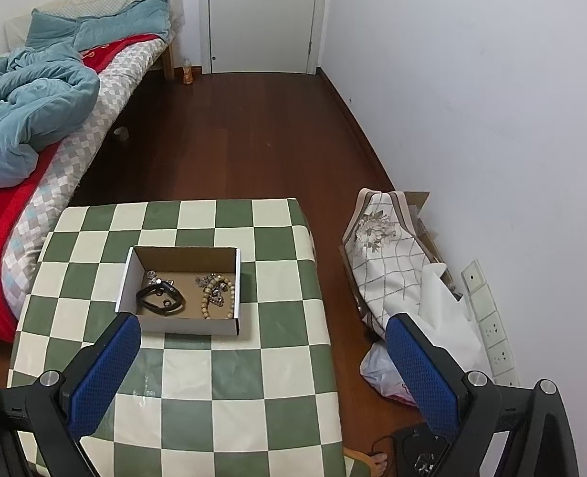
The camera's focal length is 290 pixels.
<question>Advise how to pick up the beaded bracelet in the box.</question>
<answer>Pinch the beads gently and lift slowly.</answer>
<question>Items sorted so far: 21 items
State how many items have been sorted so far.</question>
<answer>So far, 21 items have been sorted.</answer>
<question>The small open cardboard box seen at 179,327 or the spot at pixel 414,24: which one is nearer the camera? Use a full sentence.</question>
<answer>From the camera's viewpoint, the closer of the small open cardboard box seen at 179,327 and the spot at pixel 414,24 is the small open cardboard box seen at 179,327.</answer>
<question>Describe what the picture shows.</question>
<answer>A robot's grippers reach toward a checkered table holding an open box of small accessories, in a room with a bed, a white door and bags on a dark wooden floor.</answer>
